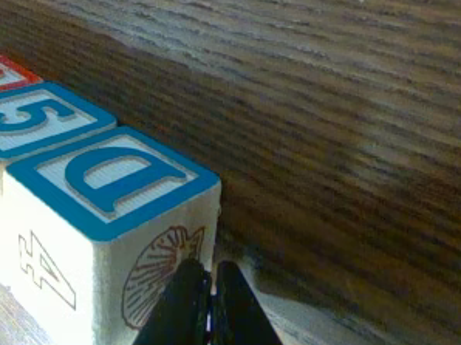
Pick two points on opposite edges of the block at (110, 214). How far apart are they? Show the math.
Actual span ≈ 4.1 cm
Opposite edges: (24, 303), (172, 152)
Span in pixels = √((172 − 24)² + (303 − 152)²) = 211 px
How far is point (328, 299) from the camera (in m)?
0.09
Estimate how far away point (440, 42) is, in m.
0.07
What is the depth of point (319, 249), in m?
0.09
